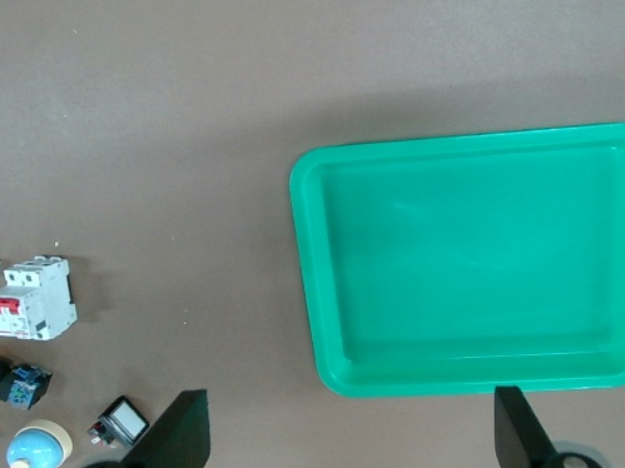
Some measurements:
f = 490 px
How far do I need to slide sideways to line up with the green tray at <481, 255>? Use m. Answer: Right: 0.111 metres
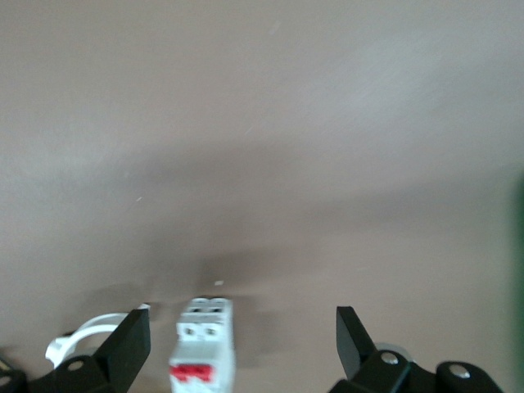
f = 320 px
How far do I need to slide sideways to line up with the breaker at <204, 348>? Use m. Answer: Left: 0.037 metres
